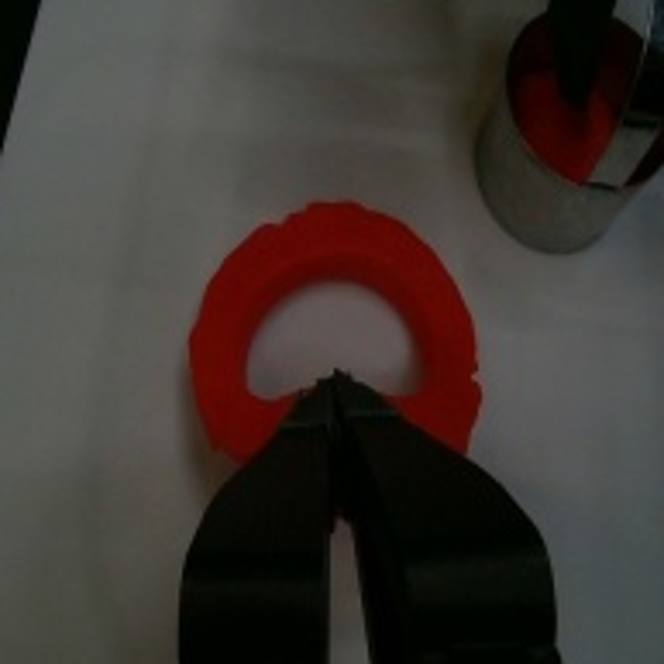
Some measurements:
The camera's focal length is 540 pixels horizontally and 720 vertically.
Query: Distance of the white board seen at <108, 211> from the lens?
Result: roughly 19.6 centimeters
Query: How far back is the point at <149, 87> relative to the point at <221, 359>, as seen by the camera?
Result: roughly 3.7 centimeters
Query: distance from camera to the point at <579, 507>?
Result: roughly 18.1 centimeters
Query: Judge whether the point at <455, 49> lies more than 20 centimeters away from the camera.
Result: yep
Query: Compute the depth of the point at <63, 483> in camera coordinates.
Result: roughly 16.6 centimeters
